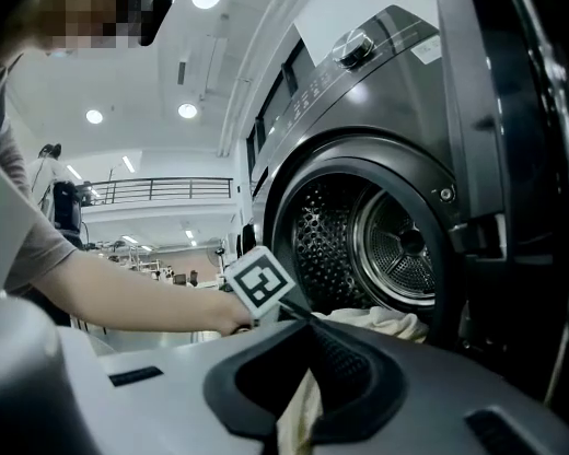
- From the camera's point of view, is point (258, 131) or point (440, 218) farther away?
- Point (258, 131).
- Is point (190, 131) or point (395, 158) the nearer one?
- The nearer one is point (395, 158).
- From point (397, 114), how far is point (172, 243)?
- Straight line: 6.76 meters.
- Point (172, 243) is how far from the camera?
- The camera is 5.43 meters from point (172, 243).
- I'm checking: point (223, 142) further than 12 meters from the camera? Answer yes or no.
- no
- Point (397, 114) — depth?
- Maybe 0.13 meters.
